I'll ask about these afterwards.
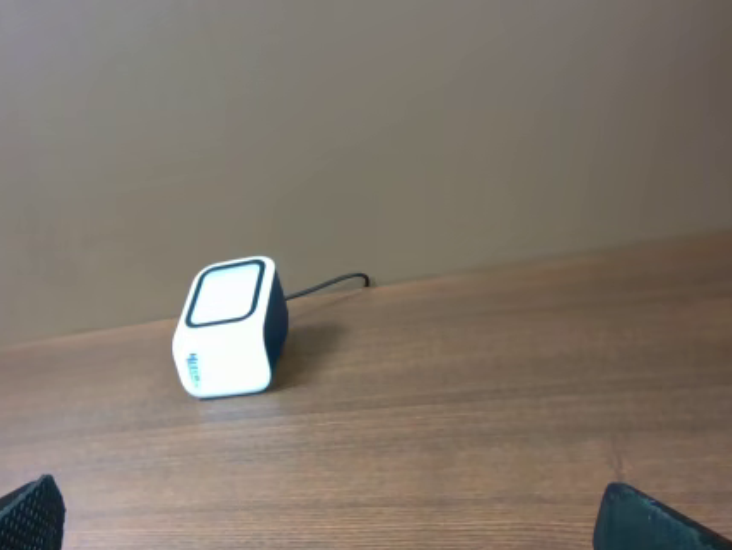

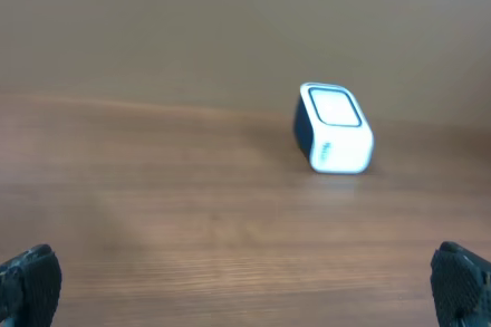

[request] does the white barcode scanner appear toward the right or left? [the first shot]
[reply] Left.
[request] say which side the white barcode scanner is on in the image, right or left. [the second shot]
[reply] Right.
